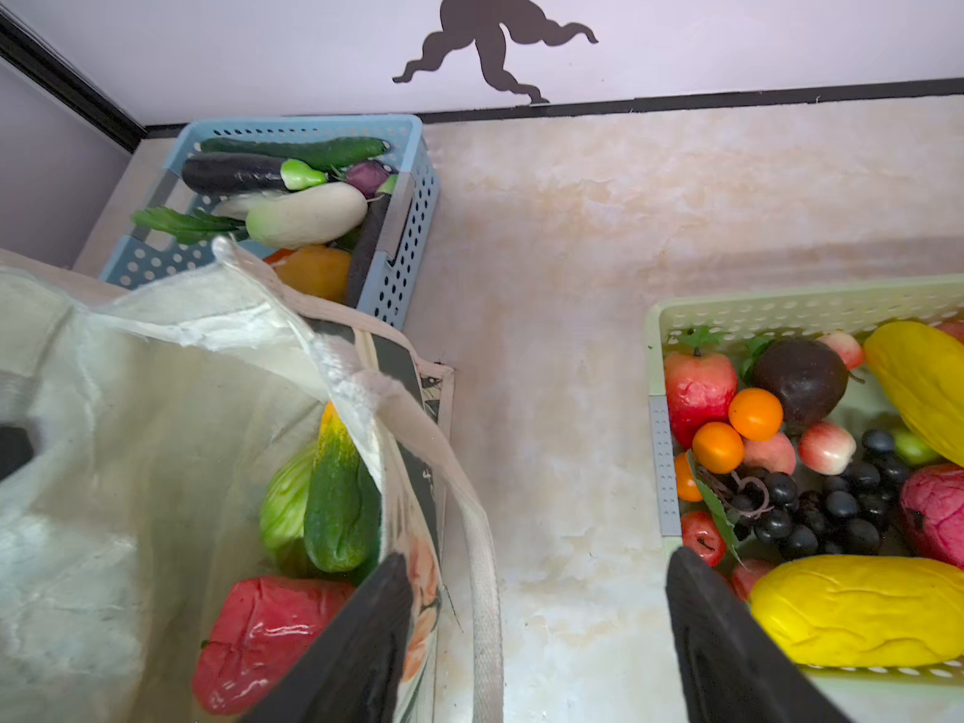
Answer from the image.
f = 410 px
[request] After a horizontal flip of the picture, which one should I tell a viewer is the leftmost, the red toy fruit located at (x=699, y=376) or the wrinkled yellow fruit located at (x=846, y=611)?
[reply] The wrinkled yellow fruit.
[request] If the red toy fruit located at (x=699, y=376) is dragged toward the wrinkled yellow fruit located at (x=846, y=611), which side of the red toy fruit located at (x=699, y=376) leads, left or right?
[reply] Right.
